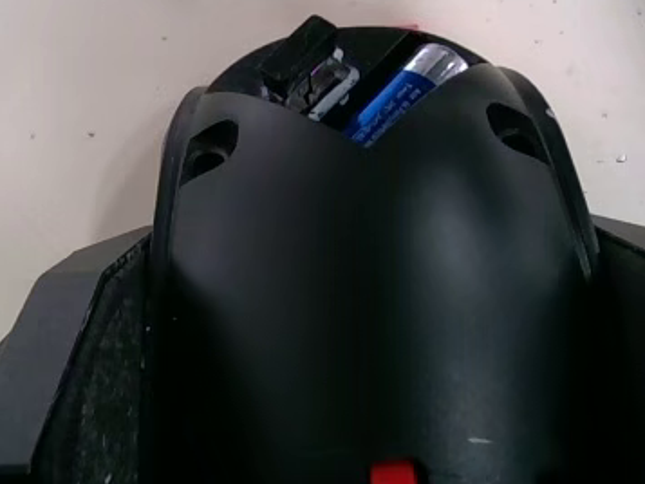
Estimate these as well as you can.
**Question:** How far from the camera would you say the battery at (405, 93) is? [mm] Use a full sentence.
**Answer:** The camera sees the battery at (405, 93) at a depth of 100 millimetres.

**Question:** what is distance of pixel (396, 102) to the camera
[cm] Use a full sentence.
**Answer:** From the viewpoint of this photo, pixel (396, 102) is 9.9 centimetres away.

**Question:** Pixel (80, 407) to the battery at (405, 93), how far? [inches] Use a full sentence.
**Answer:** Measured in 3D, the distance from pixel (80, 407) to the battery at (405, 93) is 2.4 inches.

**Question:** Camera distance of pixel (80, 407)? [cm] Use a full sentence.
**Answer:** Pixel (80, 407) sits 6.5 centimetres from the camera.

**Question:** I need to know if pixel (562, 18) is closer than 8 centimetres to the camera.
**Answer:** Nope

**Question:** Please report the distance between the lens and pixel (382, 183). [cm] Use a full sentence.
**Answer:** The camera sees pixel (382, 183) at a depth of 8.7 centimetres.

